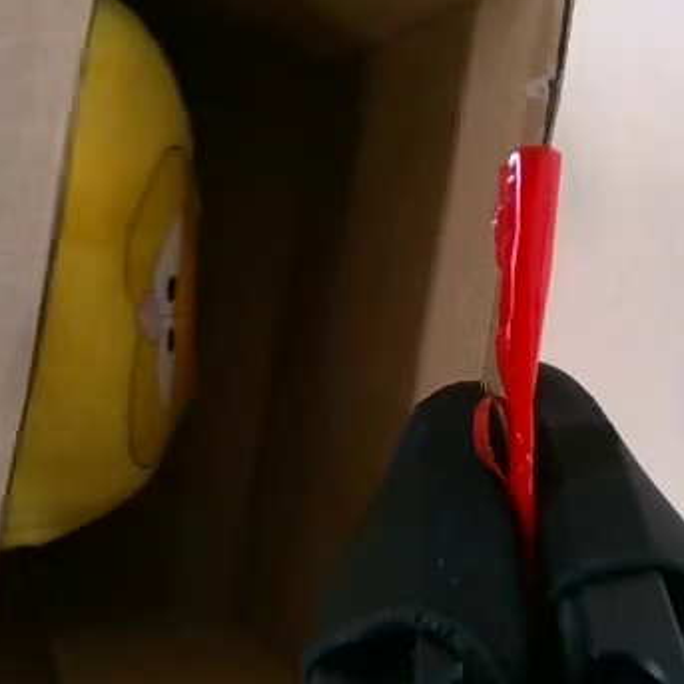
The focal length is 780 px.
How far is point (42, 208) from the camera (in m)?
0.088
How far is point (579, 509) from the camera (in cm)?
6.4
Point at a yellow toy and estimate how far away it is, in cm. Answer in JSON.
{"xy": [132, 359], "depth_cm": 11.5}
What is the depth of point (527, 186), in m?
0.076
